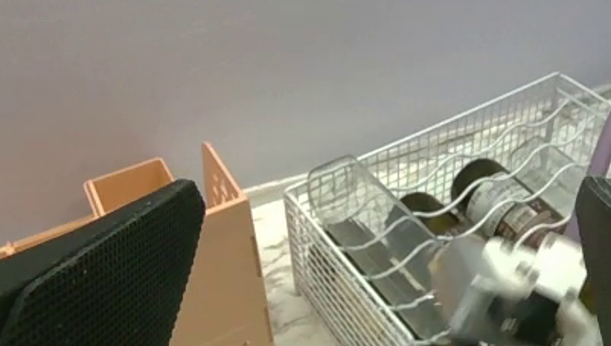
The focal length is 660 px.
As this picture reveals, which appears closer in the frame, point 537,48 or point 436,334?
point 436,334

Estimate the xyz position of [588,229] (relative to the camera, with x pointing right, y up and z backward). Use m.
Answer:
(0.061, -0.012, -0.136)

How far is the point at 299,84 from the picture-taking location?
79.9cm

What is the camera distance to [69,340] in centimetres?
10.0

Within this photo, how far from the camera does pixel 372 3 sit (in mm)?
762

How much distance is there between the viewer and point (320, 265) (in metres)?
0.62

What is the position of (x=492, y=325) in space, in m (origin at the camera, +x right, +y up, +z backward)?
(0.067, -0.054, -0.232)

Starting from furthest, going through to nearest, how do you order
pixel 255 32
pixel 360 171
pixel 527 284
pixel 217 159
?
pixel 255 32 > pixel 360 171 > pixel 217 159 > pixel 527 284

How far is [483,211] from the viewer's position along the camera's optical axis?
70.1 centimetres

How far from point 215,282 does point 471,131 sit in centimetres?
55.3

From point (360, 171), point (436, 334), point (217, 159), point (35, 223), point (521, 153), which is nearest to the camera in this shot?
point (217, 159)

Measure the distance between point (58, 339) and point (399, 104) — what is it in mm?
799

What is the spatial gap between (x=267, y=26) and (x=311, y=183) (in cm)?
20.7

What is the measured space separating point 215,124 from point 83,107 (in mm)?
142

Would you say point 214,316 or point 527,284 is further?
point 214,316

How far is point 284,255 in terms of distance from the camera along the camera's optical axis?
773 millimetres

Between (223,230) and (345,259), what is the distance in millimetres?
147

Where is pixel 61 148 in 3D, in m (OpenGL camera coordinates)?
(-0.253, 0.028, -0.752)

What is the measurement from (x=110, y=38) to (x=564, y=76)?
58.5cm

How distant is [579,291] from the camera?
224 mm

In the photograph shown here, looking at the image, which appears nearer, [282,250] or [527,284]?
[527,284]

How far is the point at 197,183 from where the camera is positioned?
83.6cm

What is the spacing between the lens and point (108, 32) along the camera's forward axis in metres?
0.69
